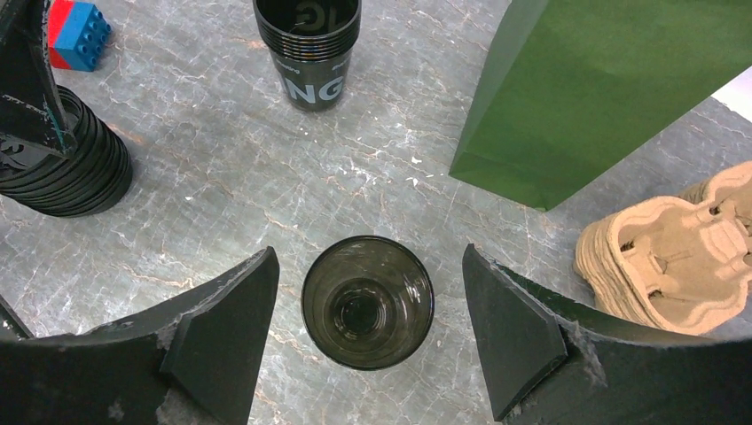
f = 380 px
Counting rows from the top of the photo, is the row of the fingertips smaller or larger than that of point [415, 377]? smaller
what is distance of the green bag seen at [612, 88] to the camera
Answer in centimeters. 24.0
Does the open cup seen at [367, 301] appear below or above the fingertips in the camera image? below
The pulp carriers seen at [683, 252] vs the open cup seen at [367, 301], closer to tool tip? open cup
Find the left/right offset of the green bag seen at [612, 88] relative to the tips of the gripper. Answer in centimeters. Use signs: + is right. +15.2
